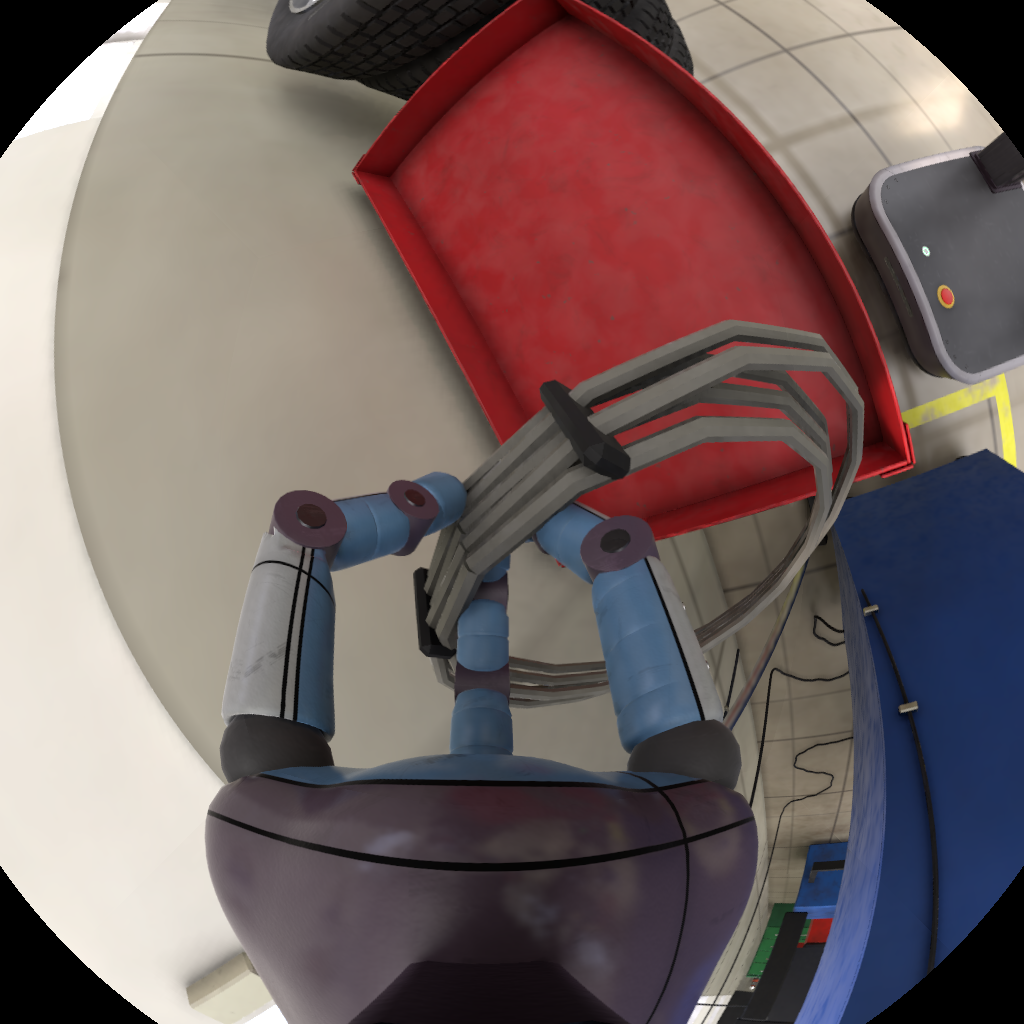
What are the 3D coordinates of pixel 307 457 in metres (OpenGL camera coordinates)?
(-0.180, 0.048, -0.294)

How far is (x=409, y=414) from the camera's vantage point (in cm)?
38.9

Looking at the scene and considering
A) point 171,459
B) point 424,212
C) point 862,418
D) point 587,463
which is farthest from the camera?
point 424,212

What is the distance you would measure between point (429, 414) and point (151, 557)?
318 mm

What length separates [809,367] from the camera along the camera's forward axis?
93mm

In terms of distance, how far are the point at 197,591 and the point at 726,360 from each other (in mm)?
326

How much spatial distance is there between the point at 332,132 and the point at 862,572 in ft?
4.271

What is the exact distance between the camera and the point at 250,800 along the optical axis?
0.089 feet

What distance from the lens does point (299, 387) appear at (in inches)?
11.84

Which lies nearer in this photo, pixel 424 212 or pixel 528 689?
pixel 528 689

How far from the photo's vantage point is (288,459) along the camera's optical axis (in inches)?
11.05

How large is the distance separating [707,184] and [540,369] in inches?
11.65

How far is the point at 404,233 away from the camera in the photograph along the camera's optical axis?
401 millimetres

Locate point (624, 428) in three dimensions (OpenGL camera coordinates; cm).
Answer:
(3.0, 2.2, -9.6)

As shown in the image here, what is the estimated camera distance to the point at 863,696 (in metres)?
0.395

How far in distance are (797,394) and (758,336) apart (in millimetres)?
56

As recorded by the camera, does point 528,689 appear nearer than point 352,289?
Yes

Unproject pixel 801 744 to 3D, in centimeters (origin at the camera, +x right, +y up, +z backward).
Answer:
(128.2, -102.9, -107.9)

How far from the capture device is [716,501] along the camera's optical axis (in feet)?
1.185

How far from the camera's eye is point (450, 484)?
11.9 centimetres

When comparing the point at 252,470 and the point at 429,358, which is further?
the point at 429,358

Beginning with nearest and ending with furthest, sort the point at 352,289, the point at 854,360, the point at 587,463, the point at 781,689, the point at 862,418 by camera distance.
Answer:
1. the point at 587,463
2. the point at 862,418
3. the point at 854,360
4. the point at 352,289
5. the point at 781,689

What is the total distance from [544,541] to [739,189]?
40.1 centimetres
